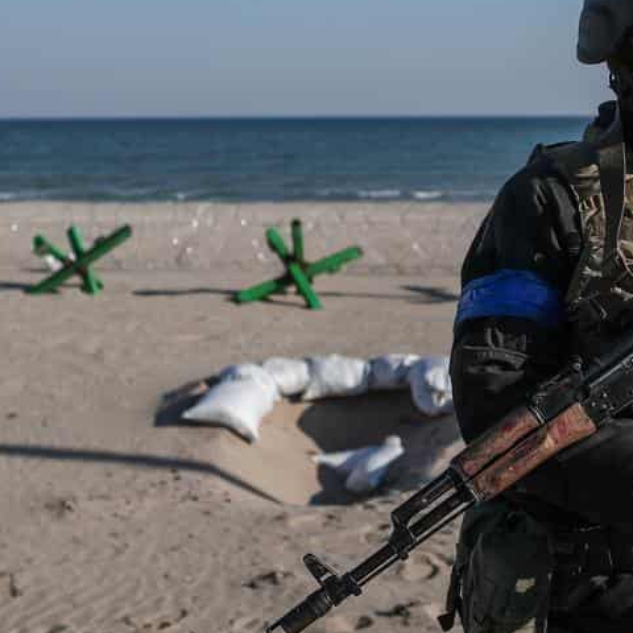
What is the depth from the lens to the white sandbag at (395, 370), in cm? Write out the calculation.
Edges: (369, 359), (422, 359)
True size parallel to the image plane ≈ 39.2 cm
Size in pixels = 422 - 369 = 53 px
Focal length ≈ 1130 px
Distance from the camera = focal length · true size / size in pixels = 1130 · 39.2 / 53 = 835.8 cm
